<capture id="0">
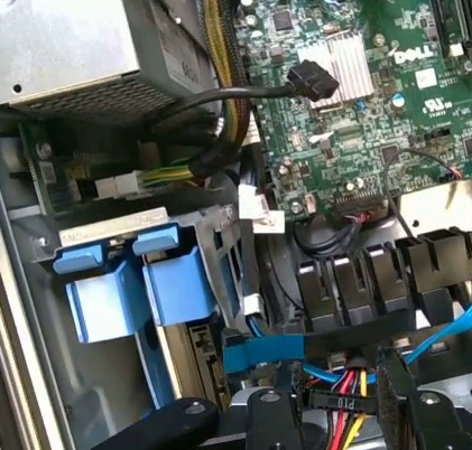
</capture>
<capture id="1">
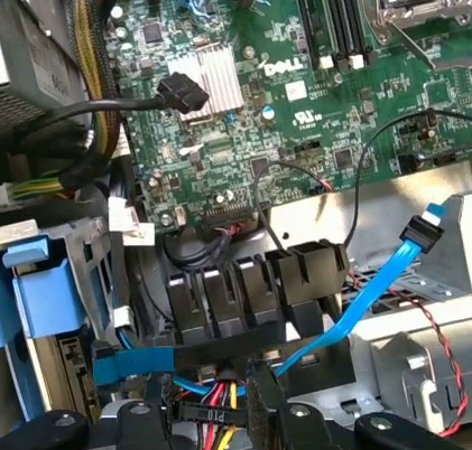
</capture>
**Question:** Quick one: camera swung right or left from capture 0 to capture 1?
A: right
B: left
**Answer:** A

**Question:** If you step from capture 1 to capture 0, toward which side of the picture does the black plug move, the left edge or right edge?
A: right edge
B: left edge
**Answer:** A

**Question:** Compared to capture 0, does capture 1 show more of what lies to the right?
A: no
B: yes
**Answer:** B

